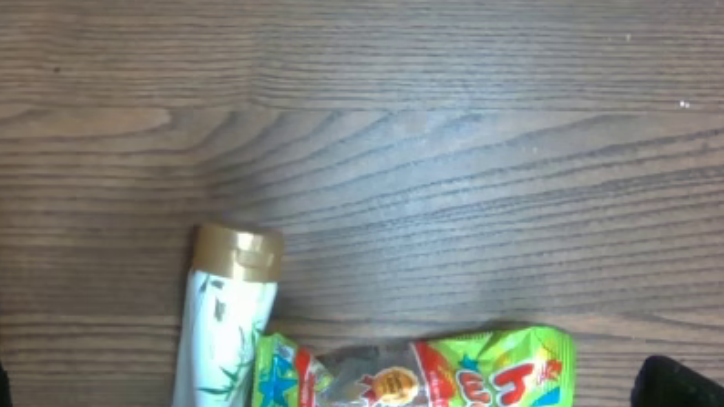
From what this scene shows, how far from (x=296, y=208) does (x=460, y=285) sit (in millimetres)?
107

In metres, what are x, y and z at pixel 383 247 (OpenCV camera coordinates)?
(0.012, 0.026, 0.356)

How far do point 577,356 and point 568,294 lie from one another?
3.7cm

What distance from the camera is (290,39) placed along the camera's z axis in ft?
1.16

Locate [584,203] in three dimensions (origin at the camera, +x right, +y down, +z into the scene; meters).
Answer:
(0.133, 0.000, 0.368)

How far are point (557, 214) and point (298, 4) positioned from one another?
201 mm

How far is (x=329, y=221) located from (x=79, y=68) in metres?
0.18

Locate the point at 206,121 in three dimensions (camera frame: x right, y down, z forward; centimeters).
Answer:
(-9.3, -4.9, 34.7)

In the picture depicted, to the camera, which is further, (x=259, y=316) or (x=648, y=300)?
(x=648, y=300)

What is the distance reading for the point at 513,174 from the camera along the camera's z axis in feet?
1.19

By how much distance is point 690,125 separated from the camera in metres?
0.38

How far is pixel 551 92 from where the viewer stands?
0.37m

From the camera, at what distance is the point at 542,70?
1.203ft

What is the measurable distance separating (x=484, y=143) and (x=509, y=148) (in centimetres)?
1.6

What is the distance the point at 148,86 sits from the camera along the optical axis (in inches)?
13.54

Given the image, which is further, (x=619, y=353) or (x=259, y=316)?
(x=619, y=353)

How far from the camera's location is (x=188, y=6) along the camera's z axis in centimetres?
34.7

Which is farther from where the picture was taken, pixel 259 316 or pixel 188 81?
pixel 188 81

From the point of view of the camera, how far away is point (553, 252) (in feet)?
1.20

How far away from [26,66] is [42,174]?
66 mm

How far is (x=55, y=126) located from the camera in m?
0.34
